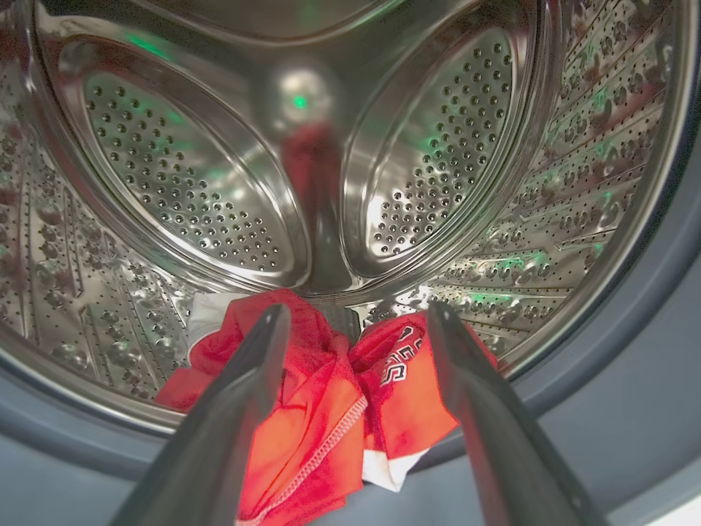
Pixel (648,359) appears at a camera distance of 11.7 cm.
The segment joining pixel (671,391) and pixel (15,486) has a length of 25.5 cm.
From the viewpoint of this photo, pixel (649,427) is 11.2 cm away.
